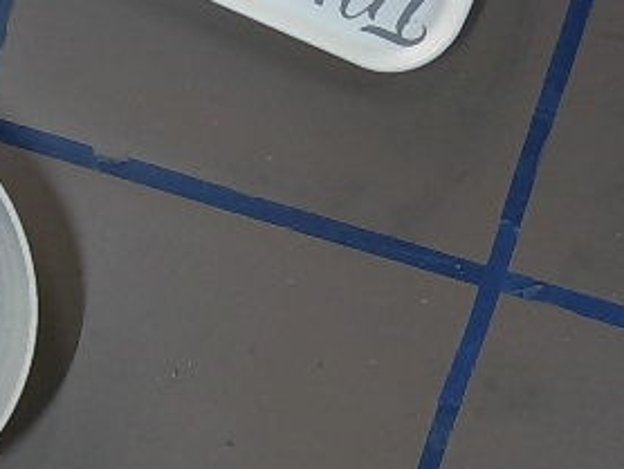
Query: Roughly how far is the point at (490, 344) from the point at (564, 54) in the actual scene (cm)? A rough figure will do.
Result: 13cm.
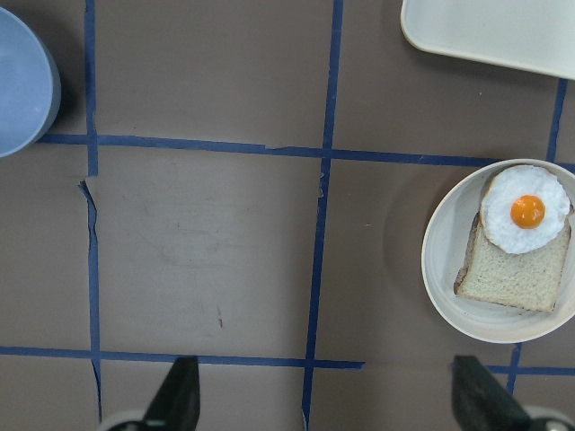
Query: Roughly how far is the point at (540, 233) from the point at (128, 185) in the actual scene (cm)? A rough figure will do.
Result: 43cm.
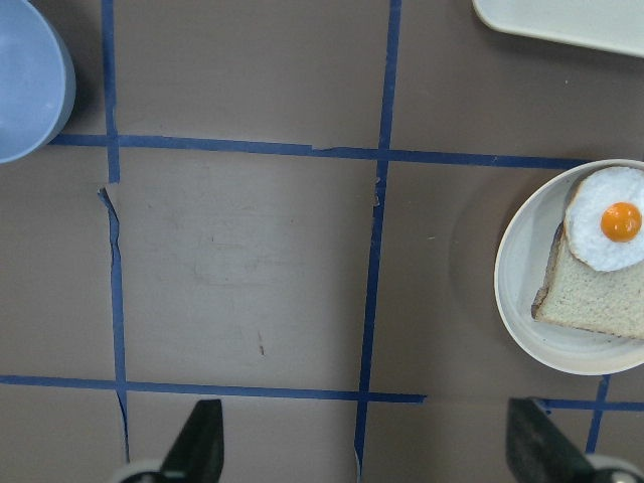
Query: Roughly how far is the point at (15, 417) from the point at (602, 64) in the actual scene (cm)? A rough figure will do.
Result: 64cm.
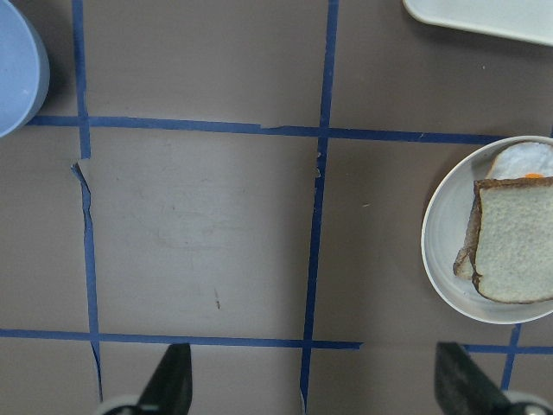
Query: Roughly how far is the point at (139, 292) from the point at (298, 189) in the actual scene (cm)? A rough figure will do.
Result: 21cm.
